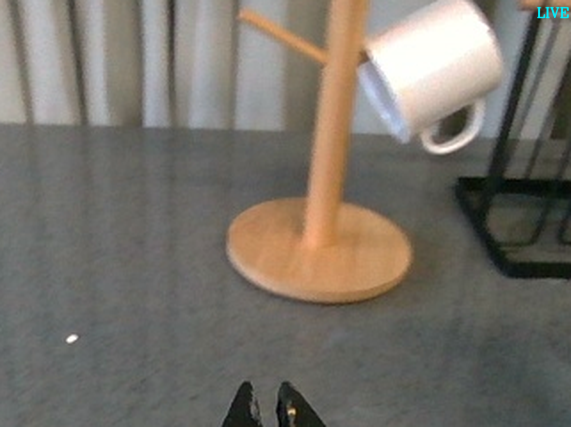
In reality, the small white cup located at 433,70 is 0.087 m wide.
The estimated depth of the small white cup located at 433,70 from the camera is 0.414 m.
